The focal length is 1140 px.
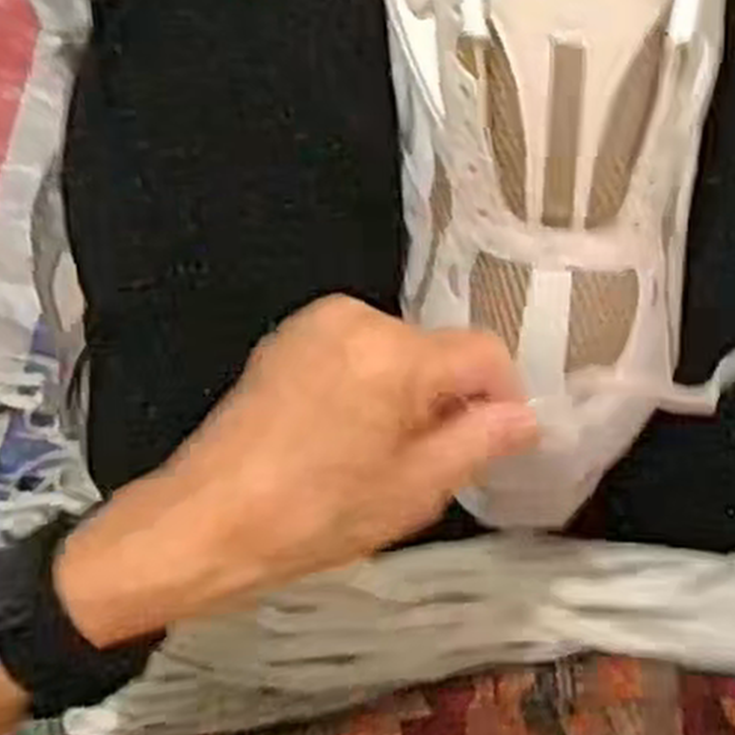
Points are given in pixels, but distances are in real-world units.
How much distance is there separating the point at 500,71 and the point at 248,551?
6.78 inches

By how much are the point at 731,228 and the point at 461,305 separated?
155 millimetres

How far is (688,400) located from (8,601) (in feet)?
0.775

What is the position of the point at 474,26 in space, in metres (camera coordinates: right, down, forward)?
(0.035, -0.109, 0.357)

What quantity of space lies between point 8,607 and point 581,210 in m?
0.212

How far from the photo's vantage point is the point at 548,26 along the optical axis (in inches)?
13.89

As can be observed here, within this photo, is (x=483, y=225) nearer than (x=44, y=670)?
No

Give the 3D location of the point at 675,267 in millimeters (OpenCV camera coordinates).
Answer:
(114, -37, 409)

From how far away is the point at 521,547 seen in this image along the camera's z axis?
43.3cm

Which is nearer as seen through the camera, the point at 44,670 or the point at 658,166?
the point at 44,670

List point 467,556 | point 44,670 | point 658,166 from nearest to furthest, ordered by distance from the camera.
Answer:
point 44,670
point 658,166
point 467,556

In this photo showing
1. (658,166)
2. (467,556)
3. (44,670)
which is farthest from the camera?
(467,556)

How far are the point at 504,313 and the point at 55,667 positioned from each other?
0.180 m

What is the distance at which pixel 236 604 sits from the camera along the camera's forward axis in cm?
41.2

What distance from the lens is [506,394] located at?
344mm

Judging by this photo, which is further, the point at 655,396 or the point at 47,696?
the point at 655,396

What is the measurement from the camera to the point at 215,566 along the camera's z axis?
12.15 inches

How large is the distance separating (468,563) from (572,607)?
0.138 ft

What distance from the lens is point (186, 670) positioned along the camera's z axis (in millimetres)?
413

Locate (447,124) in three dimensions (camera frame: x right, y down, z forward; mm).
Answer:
(28, -84, 387)

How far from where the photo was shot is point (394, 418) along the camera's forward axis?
0.311 metres

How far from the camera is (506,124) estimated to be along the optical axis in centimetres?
37.0

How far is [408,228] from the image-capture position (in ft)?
1.397
